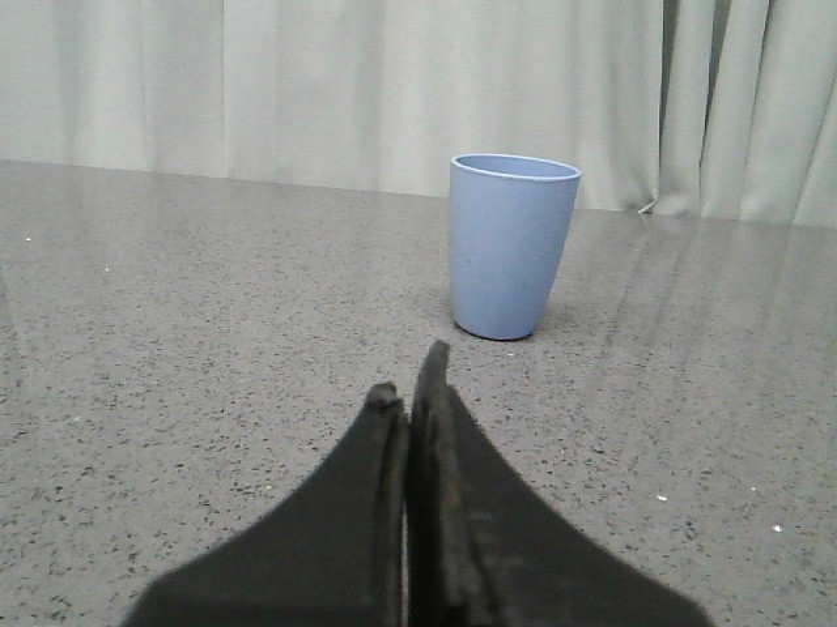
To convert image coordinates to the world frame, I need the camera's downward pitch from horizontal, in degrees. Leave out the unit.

22

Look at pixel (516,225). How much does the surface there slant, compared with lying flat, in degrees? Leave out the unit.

83

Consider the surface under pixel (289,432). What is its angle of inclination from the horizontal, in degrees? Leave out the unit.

0

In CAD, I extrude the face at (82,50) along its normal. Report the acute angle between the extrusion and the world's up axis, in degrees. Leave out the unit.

88

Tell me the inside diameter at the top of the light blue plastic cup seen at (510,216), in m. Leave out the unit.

0.08

